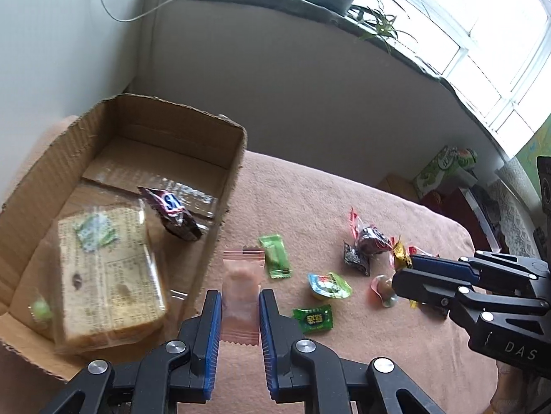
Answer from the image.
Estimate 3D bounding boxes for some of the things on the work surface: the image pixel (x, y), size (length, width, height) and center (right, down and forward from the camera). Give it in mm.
1. black candy wrapper: [174, 217], [53, 28, 64], [-84, 16, 191] mm

